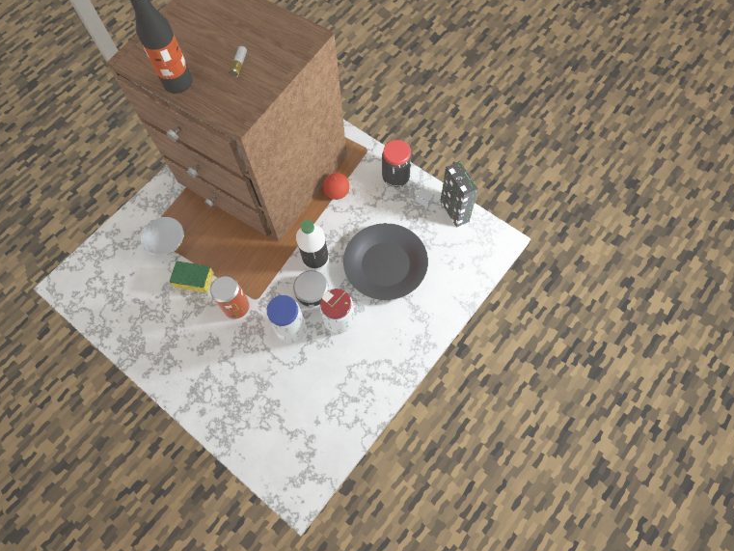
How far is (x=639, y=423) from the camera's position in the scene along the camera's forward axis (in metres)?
2.18

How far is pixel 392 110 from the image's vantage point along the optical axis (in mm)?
2790

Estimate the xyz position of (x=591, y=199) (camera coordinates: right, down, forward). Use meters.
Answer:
(0.982, -0.333, 2.565)

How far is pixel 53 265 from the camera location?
251.4cm

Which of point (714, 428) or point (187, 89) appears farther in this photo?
point (714, 428)

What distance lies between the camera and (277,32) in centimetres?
121.1

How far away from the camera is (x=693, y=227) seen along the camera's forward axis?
2.50m

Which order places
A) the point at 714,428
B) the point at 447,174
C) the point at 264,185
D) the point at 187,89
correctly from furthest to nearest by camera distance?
the point at 714,428 > the point at 447,174 > the point at 264,185 > the point at 187,89

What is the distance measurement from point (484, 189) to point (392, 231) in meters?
1.24

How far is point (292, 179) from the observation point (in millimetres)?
1386

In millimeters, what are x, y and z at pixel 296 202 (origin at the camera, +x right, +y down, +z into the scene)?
(-178, -185, 1469)

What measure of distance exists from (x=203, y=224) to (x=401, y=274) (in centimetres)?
53.7

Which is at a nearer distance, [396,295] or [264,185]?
[264,185]

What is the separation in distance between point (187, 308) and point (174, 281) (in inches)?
2.92

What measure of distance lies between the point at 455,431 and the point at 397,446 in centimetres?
22.3

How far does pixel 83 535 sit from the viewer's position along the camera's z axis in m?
2.08

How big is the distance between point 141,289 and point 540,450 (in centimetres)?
151.6

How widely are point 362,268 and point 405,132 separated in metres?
1.45

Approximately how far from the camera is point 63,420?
2.25m

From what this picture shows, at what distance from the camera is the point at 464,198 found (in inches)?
53.99

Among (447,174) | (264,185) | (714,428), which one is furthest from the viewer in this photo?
(714,428)

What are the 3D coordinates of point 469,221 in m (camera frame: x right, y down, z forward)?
(0.263, -0.139, 1.505)
